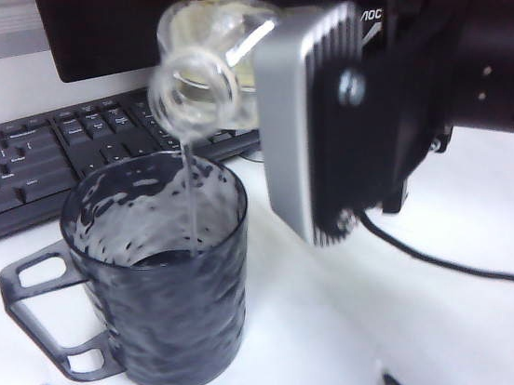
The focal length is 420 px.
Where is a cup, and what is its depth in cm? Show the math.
Pixel: (169, 306)
Edges: (6, 267), (245, 274)
Size in pixels = √((245 - 6)² + (274 - 267)²) = 239 px
Physical size ≈ 9.9 cm
Depth = focal length × physical size / size in pixels = 420 × 9.9 / 239 = 17.4 cm
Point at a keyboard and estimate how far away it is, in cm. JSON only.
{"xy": [17, 169], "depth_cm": 31.3}
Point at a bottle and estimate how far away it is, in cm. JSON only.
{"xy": [213, 79], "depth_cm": 14.9}
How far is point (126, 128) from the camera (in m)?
0.350
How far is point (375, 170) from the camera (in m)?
0.132
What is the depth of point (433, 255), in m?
0.288
